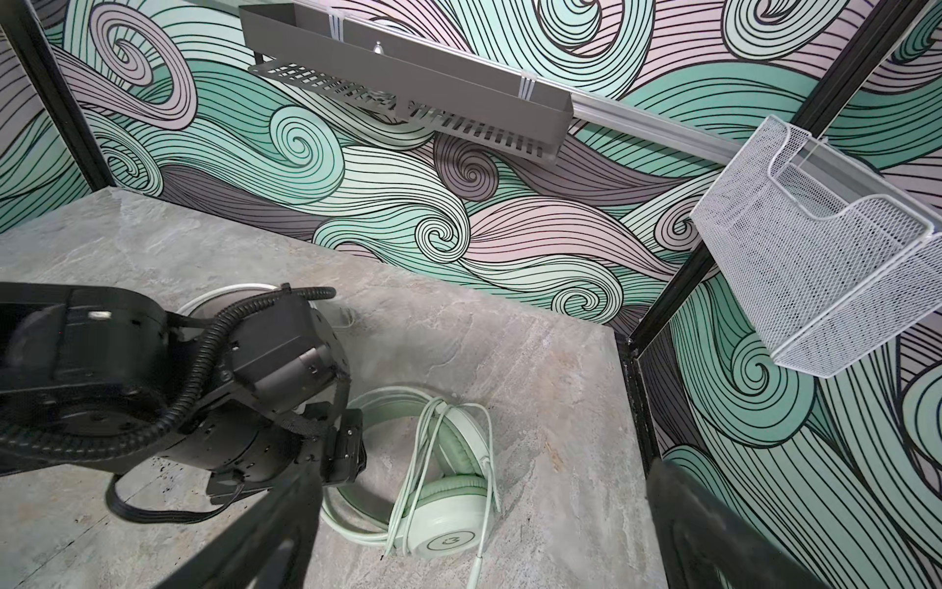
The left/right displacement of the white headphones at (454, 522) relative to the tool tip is 1 inch left.
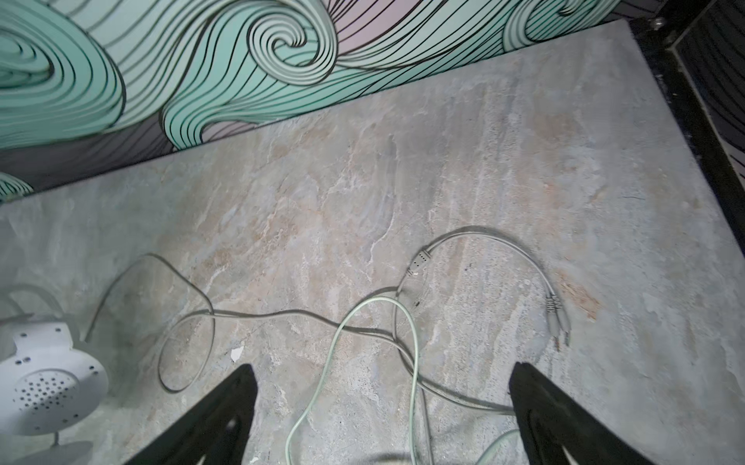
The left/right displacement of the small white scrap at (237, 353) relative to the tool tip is 7 inches left.
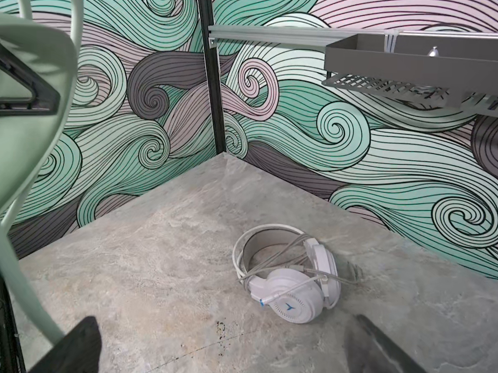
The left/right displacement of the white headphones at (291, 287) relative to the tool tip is 5 inches right.
